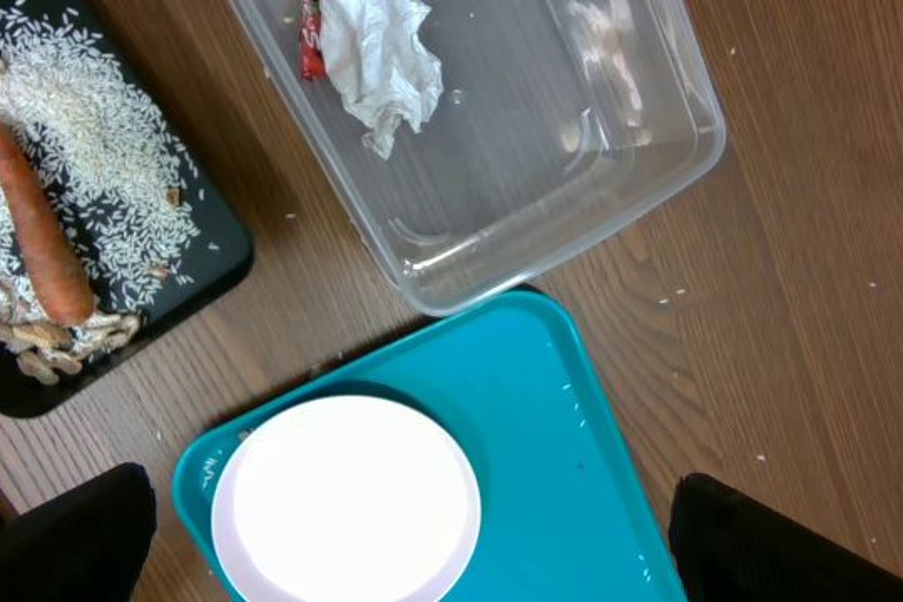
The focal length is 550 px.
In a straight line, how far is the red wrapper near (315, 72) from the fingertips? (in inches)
11.4
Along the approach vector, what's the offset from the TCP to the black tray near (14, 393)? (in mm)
205
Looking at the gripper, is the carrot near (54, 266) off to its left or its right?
left
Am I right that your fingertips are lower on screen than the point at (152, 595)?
no
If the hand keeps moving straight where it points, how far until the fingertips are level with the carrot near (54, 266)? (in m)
0.218
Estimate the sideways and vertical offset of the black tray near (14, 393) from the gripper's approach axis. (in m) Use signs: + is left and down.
+0.251, +0.127
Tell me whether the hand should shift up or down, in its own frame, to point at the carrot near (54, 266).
down
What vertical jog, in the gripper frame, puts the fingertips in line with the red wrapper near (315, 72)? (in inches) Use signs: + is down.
-2.1
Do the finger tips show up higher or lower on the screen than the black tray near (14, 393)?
lower
